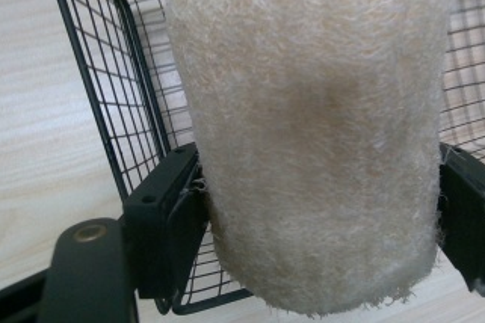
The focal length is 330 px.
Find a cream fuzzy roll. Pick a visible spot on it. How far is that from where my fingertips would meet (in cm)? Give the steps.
Where the fingertips would meet: pixel (310, 163), depth ≈ 11.4 cm
Cream fuzzy roll: pixel (307, 38), depth ≈ 4.5 cm
Forward = object depth - fingertip depth = 4.5 - 11.4 = -6.9 cm
Right of the fingertips ≈ -0.6 cm
Down from the fingertips ≈ -2.2 cm
Total distance = √(forward² + right² + down²) = √((-6.9)² + (-0.6)² + (-2.2)²) = 7.3 cm
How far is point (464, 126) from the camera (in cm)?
23.5
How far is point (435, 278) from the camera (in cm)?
23.8
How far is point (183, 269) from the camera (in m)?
0.076
